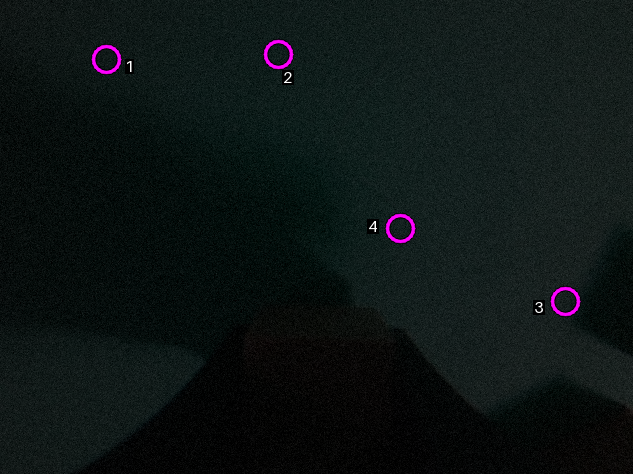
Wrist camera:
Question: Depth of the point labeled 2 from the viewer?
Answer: roughly 115 mm

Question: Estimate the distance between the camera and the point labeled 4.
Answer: roughly 127 mm

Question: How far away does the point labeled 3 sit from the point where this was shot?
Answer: roughly 133 mm

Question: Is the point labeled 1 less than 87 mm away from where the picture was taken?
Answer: no

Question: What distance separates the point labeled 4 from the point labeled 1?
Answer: roughly 83 mm

